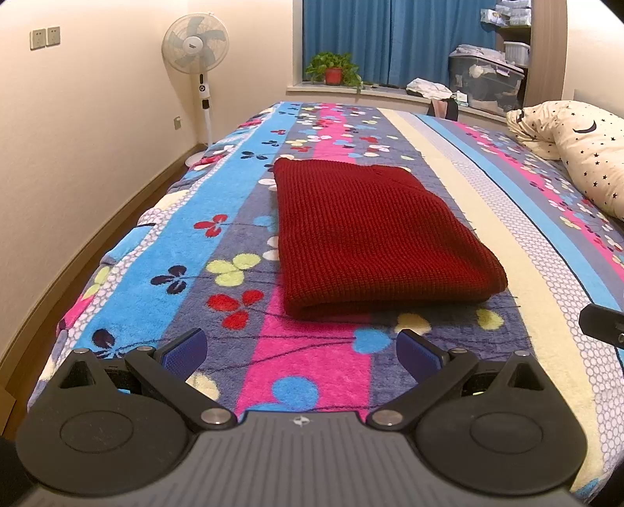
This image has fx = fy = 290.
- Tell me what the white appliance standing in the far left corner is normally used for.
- It blows air around a room to keep people cool.
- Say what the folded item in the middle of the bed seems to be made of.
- Knitted yarn, perhaps wool
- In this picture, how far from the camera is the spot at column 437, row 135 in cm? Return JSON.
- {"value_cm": 107.5}
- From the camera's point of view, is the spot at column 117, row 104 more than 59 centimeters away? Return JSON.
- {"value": true}
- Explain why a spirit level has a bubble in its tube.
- The bubble settles between the marks when the surface is level.
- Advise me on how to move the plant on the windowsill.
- Hold it by the pot, keep upright
